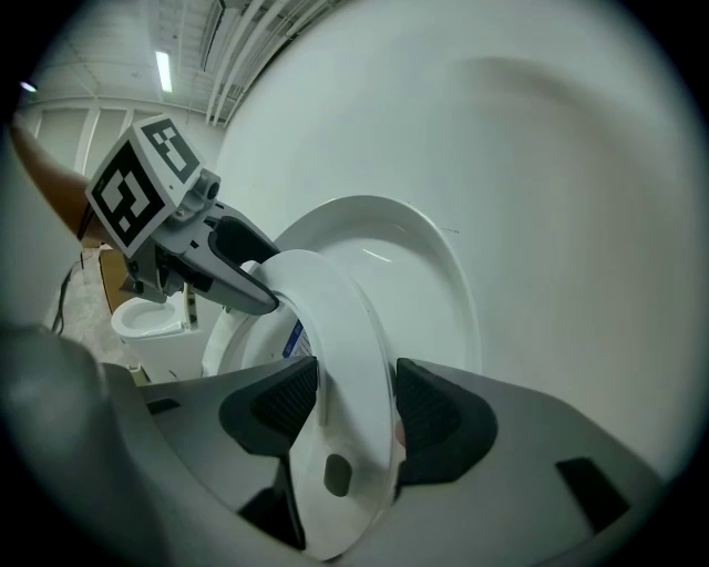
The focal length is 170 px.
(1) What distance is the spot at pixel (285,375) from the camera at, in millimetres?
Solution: 67
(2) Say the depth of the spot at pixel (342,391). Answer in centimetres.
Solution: 9.8
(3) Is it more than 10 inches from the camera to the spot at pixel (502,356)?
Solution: No
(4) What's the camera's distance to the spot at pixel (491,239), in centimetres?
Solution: 15.4
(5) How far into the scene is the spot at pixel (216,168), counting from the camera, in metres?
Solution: 1.613
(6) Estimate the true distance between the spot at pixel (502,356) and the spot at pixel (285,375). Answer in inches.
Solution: 8.0
